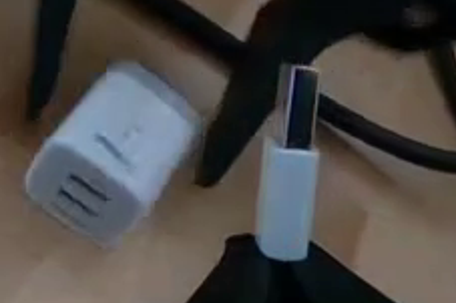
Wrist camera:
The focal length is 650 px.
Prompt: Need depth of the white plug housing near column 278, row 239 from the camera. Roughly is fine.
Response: 10 cm, roughly.

